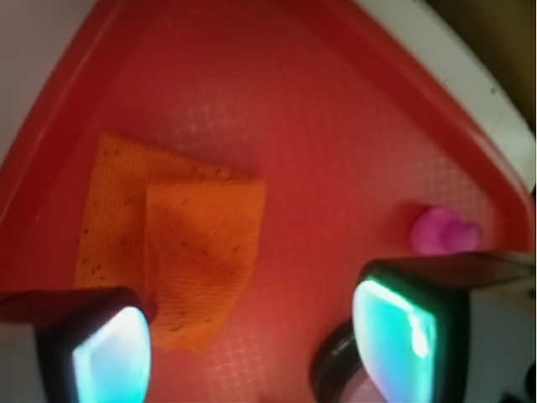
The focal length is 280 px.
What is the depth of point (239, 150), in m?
0.128
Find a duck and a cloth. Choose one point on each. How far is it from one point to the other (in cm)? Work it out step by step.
Duck: at (445, 231), depth ~ 14.0 cm
Cloth: at (176, 253), depth ~ 12.1 cm
Offset across the image ~ 13.4 cm
Depth offset = 14.0 - 12.1 = 1.9 cm
Distance = sqrt(offset across the image**2 + depth offset**2) = sqrt(13.4**2 + 1.9**2) = 13.5 cm
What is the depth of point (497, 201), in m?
0.157
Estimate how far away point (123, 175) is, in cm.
11.6
